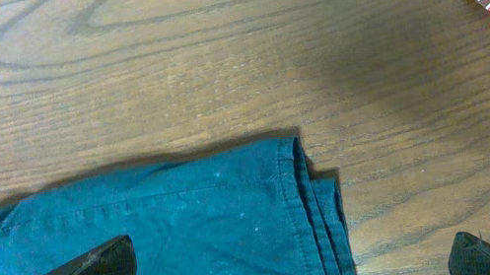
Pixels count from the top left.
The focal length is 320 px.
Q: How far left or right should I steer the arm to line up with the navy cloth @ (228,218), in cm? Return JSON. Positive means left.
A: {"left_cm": 5}
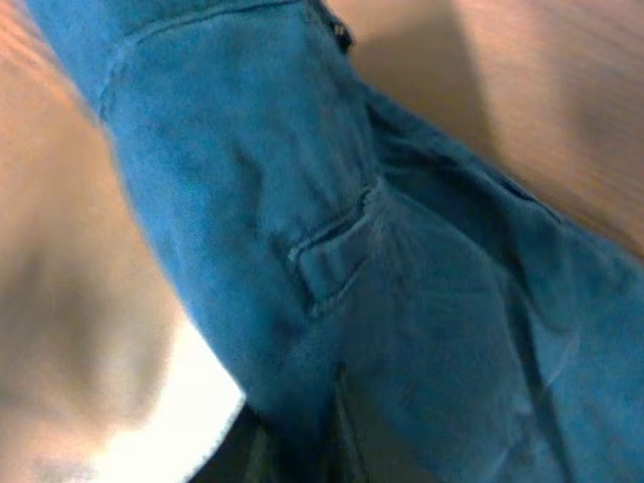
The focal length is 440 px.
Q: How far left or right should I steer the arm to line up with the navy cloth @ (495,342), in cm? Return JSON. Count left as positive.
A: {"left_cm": -12}
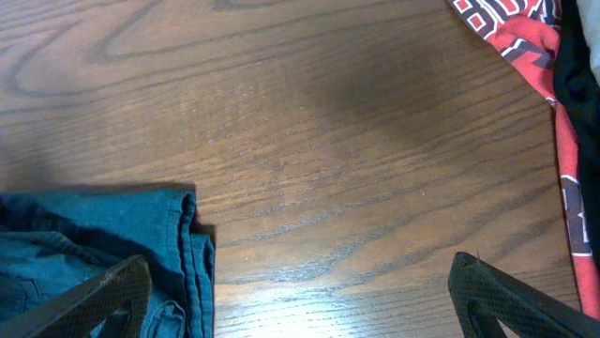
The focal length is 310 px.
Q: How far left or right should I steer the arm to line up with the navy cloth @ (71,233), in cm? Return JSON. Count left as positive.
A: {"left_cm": 20}
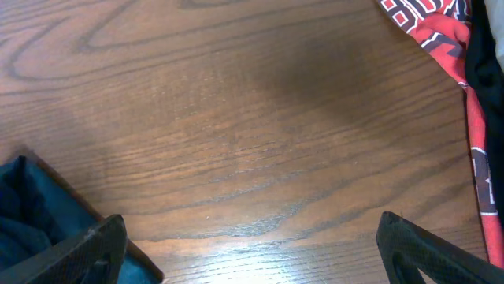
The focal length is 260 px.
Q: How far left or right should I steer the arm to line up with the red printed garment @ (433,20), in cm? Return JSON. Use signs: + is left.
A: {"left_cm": -14}
